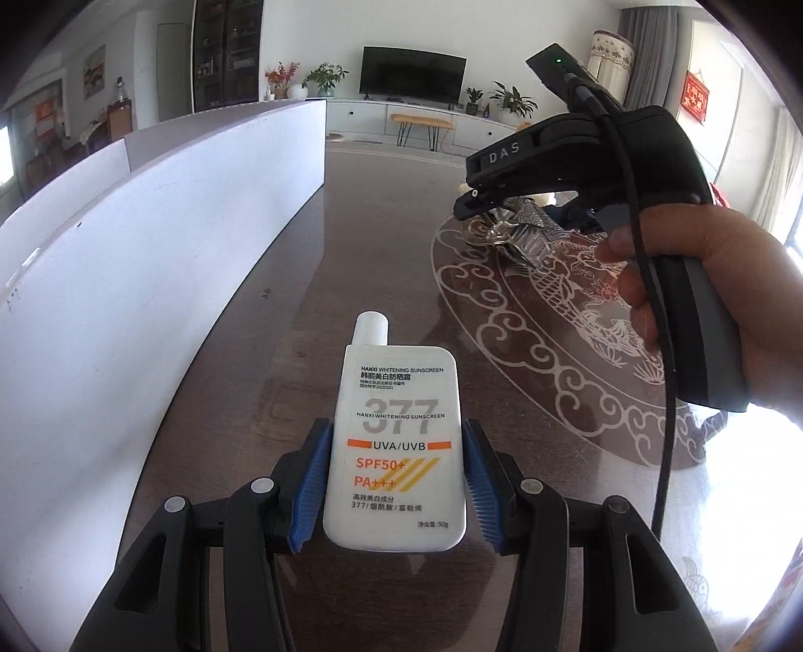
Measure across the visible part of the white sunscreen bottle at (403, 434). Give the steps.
Actual size ≈ 4.4 cm
Edge pixels: (334, 426), (461, 442)
Apparent size = √((461 − 334)² + (442 − 426)²) = 128 px
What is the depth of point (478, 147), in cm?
216.2
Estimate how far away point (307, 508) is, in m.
0.073
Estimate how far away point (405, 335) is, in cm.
16.8
